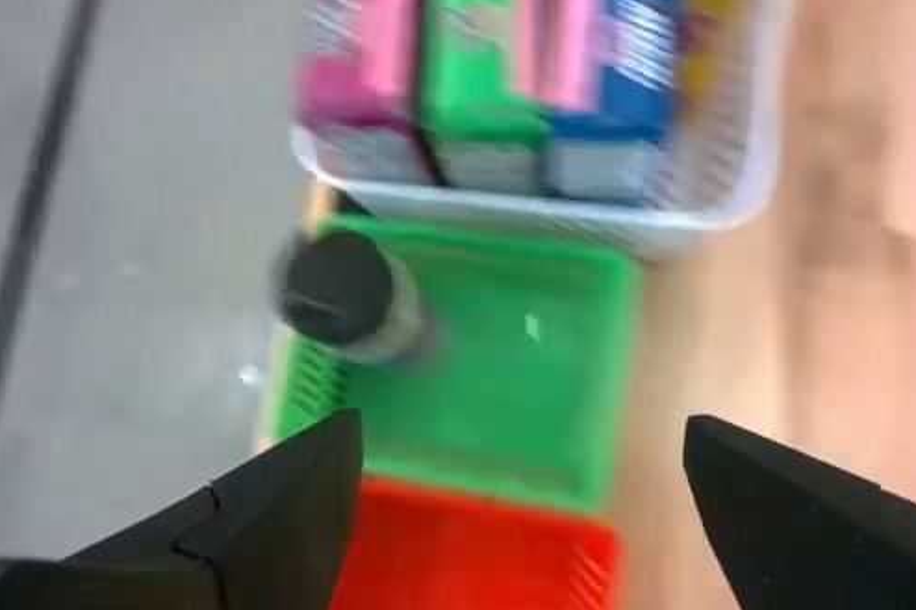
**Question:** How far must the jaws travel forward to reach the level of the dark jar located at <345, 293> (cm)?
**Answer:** 11.8 cm

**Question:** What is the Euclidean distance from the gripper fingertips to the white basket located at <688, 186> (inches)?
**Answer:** 8.4 in

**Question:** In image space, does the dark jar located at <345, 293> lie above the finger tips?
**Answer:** Yes

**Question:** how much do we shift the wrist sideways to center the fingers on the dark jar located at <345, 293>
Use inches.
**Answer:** Left: 2.2 in

